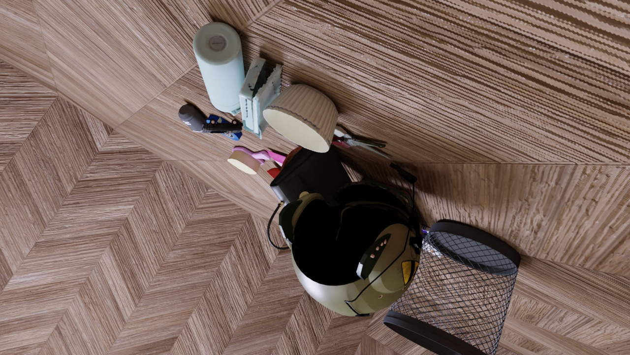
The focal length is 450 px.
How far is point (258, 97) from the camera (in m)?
0.69
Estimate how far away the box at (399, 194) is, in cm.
98.1
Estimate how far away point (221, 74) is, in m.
0.67
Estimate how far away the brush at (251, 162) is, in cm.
127.8
